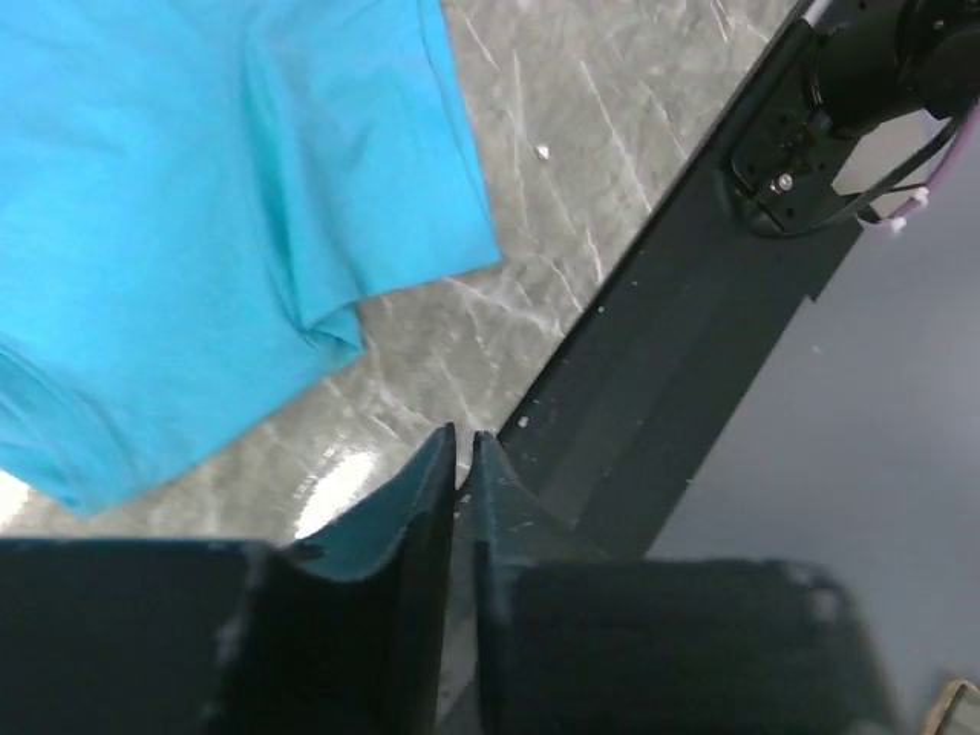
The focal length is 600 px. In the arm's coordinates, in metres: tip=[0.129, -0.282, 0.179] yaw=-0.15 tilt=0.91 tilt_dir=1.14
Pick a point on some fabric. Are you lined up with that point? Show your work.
Fabric: pixel (230, 169)
Going straight down, the gripper lands at: (368, 396)
Gap right in the image: about -0.067 m
Gap up in the image: about 0.107 m
Image right, in the arm's axes = (cos(yaw), sin(yaw)) = (cos(-0.15), sin(-0.15)) = (0.989, -0.149)
Image up, in the arm's axes = (-sin(yaw), cos(yaw)) = (0.149, 0.989)
Move = gap right * image right + gap up * image up = -0.067 * (0.989, -0.149) + 0.107 * (0.149, 0.989) = (-0.050, 0.116) m
Goal = tip + move = (0.129, -0.282) + (-0.050, 0.116) = (0.079, -0.166) m
Length of the move = sqrt((-0.050)^2 + 0.116^2) = 0.126 m
Lined up (within 0.02 m)? 0.126 >= 0.02, so no
